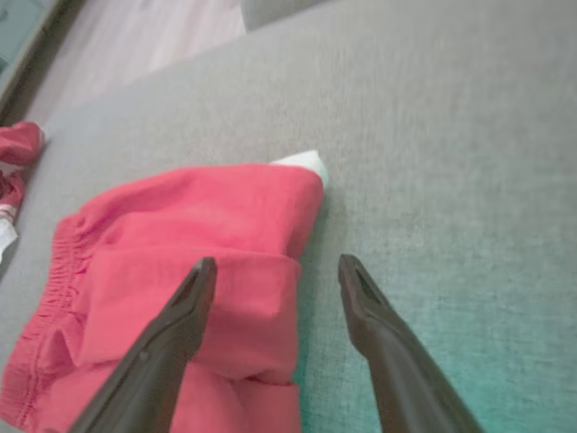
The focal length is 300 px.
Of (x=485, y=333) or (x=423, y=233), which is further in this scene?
(x=423, y=233)

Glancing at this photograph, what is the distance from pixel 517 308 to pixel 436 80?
111 mm

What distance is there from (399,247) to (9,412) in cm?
20.5

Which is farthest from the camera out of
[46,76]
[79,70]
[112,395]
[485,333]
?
[46,76]

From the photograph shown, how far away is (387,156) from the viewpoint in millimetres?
148

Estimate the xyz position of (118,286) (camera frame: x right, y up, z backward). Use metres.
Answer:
(-0.066, -0.027, -0.112)

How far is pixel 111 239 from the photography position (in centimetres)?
14.6

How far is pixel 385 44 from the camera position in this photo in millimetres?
186

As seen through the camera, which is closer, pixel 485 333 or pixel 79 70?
pixel 485 333

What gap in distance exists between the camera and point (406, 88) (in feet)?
0.53

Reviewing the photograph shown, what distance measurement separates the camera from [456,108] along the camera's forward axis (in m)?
0.14

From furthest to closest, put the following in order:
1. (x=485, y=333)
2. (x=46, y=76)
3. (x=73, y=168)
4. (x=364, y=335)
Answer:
(x=46, y=76) → (x=73, y=168) → (x=485, y=333) → (x=364, y=335)

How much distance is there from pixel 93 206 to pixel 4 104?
2.38 metres

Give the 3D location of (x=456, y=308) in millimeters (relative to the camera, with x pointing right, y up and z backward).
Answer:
(61, -33, -110)

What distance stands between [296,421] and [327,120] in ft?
0.48

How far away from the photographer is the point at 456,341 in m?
0.11

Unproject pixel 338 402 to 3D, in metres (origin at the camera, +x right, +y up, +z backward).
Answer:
(0.020, -0.072, -0.113)

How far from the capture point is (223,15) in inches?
42.44

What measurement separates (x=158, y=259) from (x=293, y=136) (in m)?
0.11

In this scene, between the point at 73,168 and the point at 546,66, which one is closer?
the point at 546,66

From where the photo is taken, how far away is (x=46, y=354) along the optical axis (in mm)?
129

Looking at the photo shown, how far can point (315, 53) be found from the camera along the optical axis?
8.27 inches

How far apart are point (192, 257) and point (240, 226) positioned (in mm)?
22
